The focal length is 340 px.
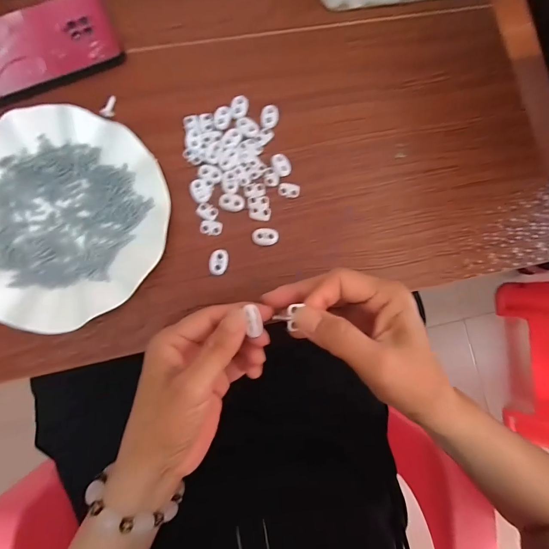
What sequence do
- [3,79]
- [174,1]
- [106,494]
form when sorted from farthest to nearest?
[174,1] > [3,79] > [106,494]

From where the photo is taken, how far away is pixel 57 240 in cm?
30.2

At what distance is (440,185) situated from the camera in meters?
0.352

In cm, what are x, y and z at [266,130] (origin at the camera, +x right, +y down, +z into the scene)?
(-0.8, -14.2, 33.7)

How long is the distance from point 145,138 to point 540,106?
489mm

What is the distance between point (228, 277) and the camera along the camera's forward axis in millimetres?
315

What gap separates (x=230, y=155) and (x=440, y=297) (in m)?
0.794

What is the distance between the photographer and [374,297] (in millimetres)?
228

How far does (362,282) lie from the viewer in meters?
0.230

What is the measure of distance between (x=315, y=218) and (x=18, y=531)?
0.394 metres

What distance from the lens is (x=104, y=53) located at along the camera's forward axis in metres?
0.325

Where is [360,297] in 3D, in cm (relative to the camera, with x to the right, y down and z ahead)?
(5.7, 1.6, 23.0)

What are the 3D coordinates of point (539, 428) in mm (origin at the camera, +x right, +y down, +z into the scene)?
(587, 342, 758)

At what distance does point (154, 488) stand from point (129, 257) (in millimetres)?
178

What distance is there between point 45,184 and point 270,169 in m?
0.203

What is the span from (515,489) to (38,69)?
545 mm

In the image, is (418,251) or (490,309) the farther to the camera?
(490,309)

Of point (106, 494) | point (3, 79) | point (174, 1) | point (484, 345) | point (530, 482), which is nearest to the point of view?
point (106, 494)

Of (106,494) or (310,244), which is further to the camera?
(310,244)

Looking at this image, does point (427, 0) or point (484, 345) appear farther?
point (484, 345)

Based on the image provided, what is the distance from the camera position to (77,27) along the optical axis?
0.322 m

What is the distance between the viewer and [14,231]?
0.978ft

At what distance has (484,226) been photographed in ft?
1.140
